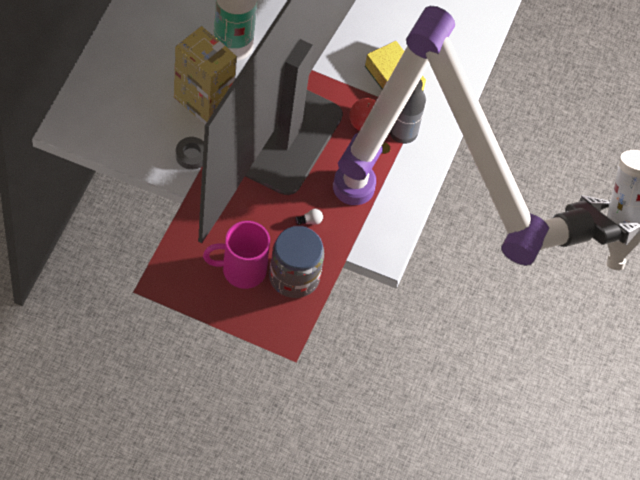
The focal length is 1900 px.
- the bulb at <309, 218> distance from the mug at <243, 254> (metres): 0.14
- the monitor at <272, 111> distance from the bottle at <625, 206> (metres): 0.66
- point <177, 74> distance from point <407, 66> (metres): 0.57
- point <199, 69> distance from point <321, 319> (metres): 0.91
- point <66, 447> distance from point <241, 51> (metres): 0.94
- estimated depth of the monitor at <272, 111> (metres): 3.33
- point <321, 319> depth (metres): 4.11
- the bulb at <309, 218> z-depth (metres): 3.39
